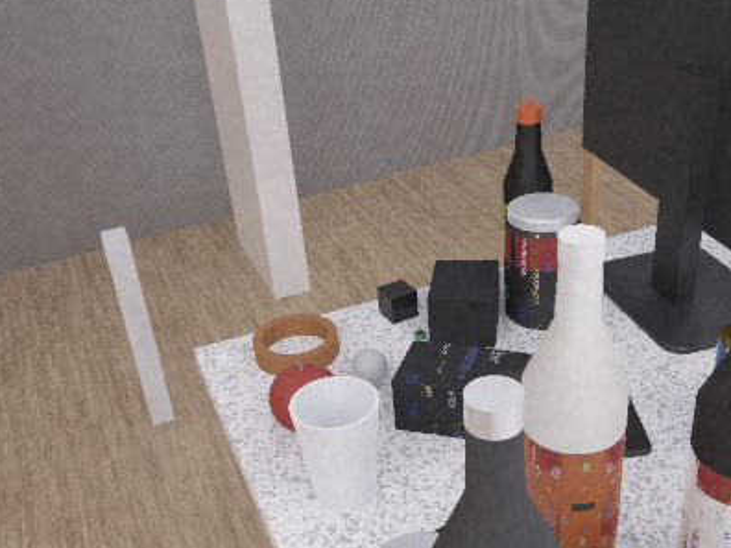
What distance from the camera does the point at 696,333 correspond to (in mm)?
962

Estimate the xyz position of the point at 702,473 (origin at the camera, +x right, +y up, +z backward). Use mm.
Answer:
(229, -136, -577)

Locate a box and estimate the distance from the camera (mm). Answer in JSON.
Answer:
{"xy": [464, 303], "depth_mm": 969}

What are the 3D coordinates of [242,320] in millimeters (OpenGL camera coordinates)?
(-404, -154, -2936)

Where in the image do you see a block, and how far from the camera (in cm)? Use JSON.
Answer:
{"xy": [397, 301], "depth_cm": 104.4}

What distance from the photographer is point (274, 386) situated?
0.867 m

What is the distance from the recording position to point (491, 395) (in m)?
0.415

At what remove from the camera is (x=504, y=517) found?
0.433 meters

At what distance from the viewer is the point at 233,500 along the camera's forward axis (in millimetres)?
2164

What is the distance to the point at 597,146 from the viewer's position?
3.905 ft

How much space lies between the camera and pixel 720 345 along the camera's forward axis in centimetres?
73.8

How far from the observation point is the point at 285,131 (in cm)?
279.8
